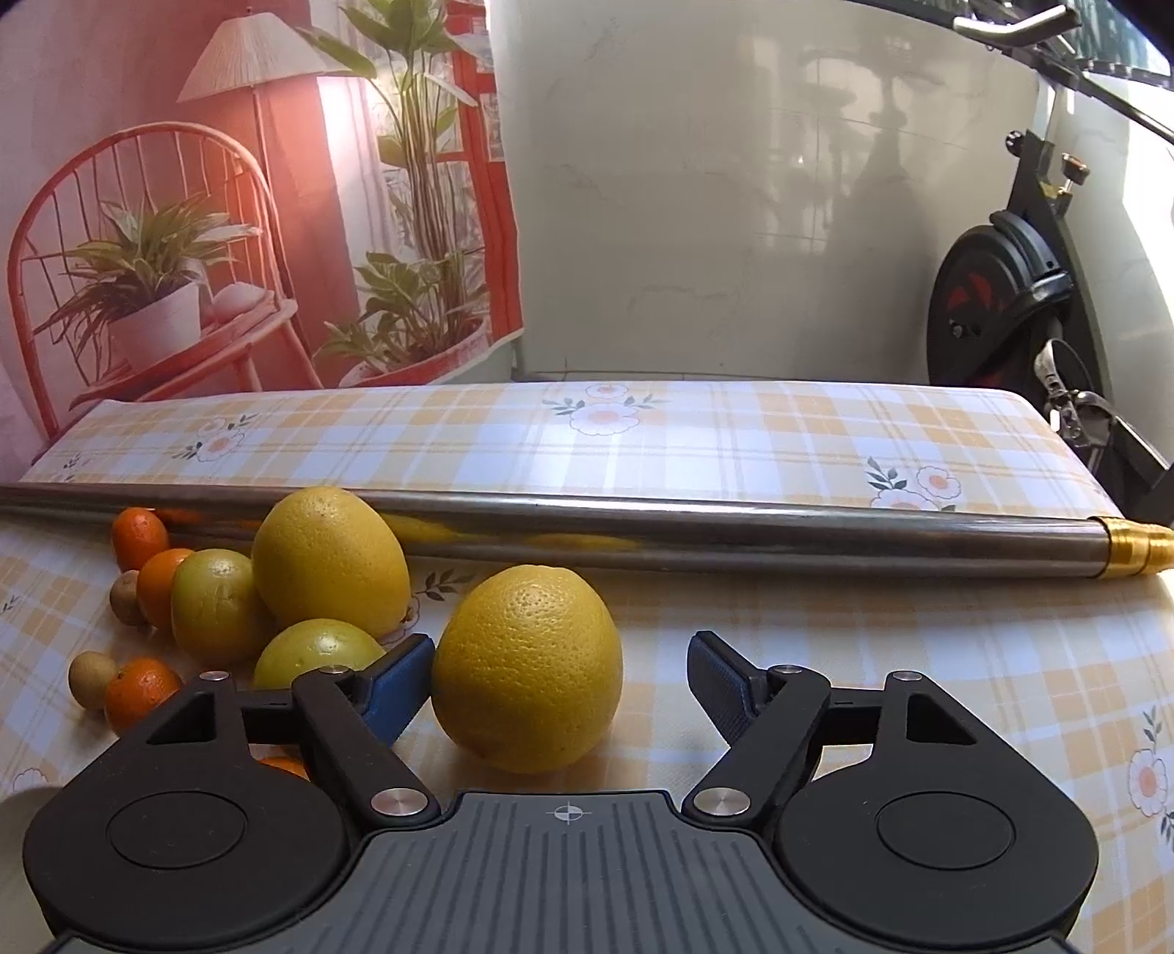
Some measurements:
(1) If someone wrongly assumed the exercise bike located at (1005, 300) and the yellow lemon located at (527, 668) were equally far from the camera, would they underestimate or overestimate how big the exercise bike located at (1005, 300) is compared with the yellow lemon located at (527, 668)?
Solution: underestimate
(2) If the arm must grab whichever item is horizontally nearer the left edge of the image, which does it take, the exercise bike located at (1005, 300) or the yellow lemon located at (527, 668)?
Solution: the yellow lemon
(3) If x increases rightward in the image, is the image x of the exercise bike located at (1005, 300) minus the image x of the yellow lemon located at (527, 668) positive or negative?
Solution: positive
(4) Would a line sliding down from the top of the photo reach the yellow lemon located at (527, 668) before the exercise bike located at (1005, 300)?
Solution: no
